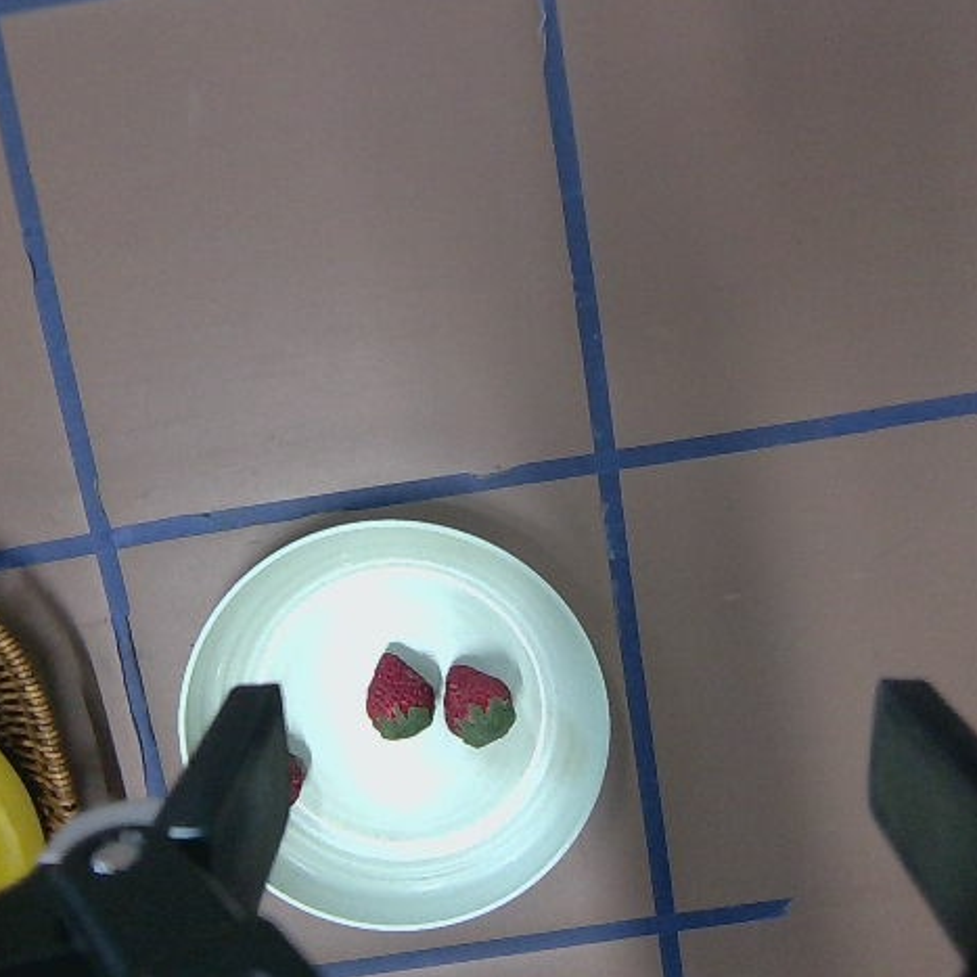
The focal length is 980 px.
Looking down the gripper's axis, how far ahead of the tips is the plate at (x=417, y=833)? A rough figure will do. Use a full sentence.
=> Ignoring sideways offset, the plate at (x=417, y=833) is ahead of the fingertips along the gripper's pointing direction by 32cm.
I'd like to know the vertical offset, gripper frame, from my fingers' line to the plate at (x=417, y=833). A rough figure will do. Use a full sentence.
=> In the end effector frame, the vertical misalignment between the approach axis and the plate at (x=417, y=833) is 22cm down.
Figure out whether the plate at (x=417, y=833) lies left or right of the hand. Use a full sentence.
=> To reach the plate at (x=417, y=833), the hand has to go left.
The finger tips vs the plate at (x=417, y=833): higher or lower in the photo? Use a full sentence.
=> The finger tips are higher in the photo.
